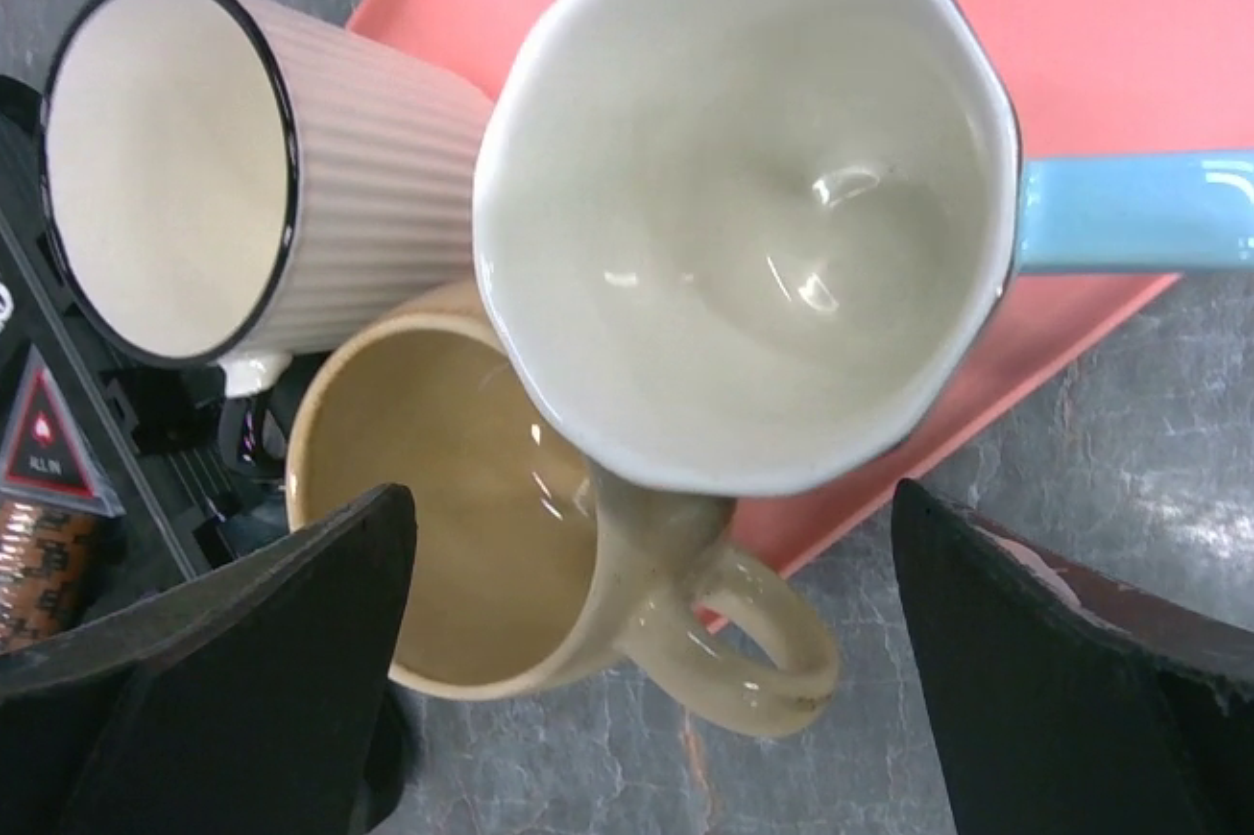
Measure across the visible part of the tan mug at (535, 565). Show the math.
True span ≈ 11.8 cm
Edges: (313, 382), (735, 730)
Span in pixels = √((735 − 313)² + (730 − 382)²) = 547 px
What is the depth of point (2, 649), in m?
0.279
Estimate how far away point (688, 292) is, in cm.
15.7
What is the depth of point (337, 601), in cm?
11.2
